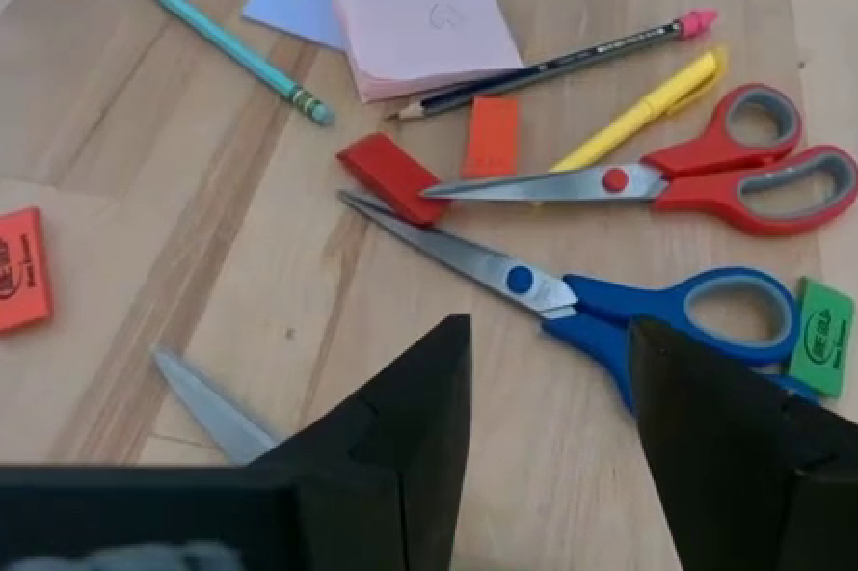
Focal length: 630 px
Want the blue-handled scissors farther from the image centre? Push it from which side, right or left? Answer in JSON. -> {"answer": "left"}
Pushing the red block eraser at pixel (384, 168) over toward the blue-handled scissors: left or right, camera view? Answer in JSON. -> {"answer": "right"}
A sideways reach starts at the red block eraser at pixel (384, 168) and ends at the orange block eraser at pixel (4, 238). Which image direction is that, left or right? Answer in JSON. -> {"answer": "left"}
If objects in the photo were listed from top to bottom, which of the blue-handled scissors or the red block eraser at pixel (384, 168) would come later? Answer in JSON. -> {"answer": "the blue-handled scissors"}
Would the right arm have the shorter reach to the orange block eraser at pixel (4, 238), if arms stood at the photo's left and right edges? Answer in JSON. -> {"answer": "no"}
